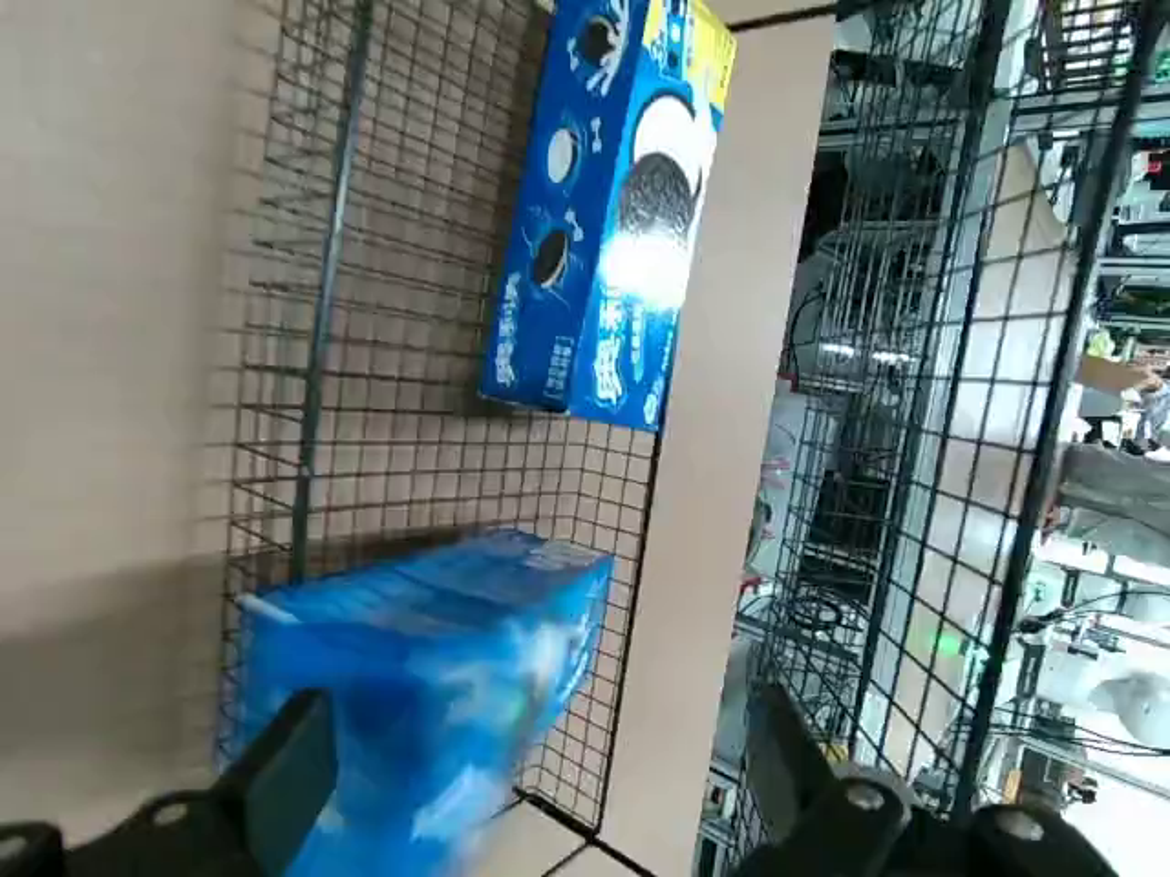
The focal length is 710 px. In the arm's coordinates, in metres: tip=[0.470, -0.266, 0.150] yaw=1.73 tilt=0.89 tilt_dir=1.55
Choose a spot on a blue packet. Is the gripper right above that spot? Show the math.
Blue packet: at (419, 658)
Spot straight below the gripper: (431, 631)
Gap right in the image ≈ -0.008 m
Gap up in the image ≈ -0.002 m
Image right, in the arm's axes = (cos(yaw), sin(yaw)) = (cos(1.73), sin(1.73)) = (-0.159, 0.987)
Image up, in the arm's axes = (-sin(yaw), cos(yaw)) = (-0.987, -0.159)
Move = gap right * image right + gap up * image up = -0.008 * (-0.159, 0.987) + (-0.002) * (-0.987, -0.159) = (0.003, -0.008) m
New position = tip + move = (0.470, -0.266) + (0.003, -0.008) = (0.473, -0.274) m
Length of the move = sqrt(0.003^2 + (-0.008)^2) = 0.009 m
Lined up (within 0.02 m)? 0.009 < 0.02, so yes
